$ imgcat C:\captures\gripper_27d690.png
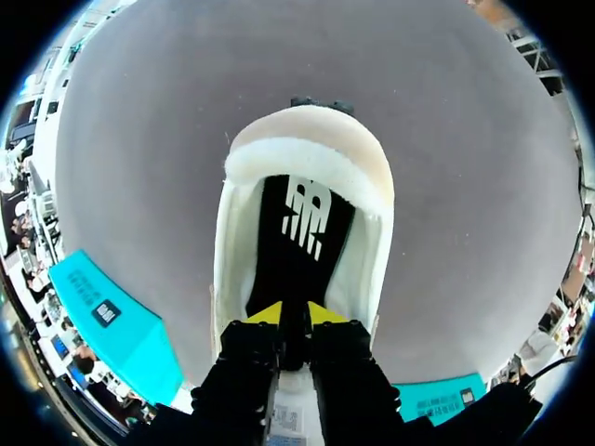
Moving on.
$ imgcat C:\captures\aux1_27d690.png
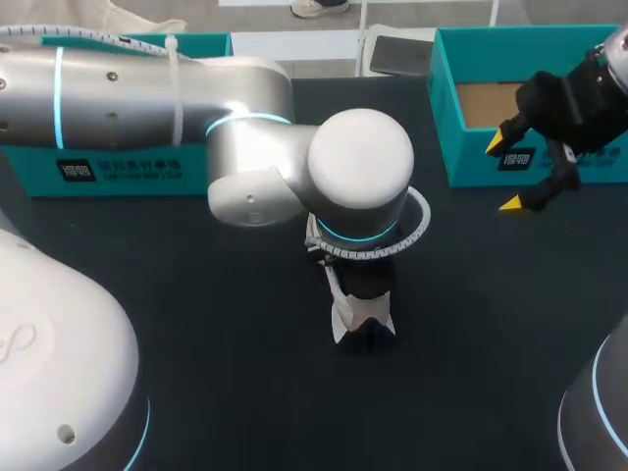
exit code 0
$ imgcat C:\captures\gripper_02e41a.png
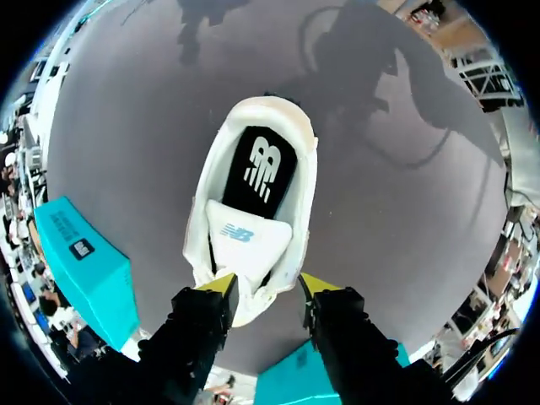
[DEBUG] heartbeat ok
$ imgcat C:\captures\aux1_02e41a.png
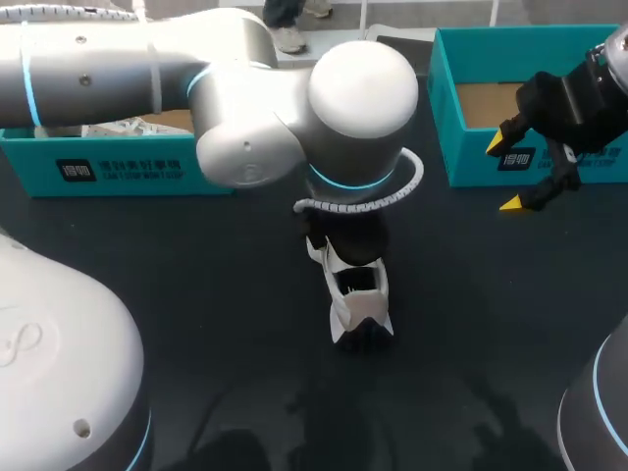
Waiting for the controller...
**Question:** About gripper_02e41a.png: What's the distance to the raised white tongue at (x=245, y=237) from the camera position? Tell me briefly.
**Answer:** Maybe 11.8 centimeters.

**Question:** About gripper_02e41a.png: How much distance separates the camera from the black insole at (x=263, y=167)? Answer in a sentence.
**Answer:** It's 16.2 centimeters away.

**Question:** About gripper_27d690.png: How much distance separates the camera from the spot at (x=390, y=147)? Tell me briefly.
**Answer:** 13.8 centimeters from the camera.

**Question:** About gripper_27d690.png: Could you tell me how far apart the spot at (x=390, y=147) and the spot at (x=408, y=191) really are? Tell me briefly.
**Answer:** Straight line: 4.1 centimeters.

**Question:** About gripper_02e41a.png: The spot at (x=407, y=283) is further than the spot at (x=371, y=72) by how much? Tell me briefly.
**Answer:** 8.3 centimeters farther.

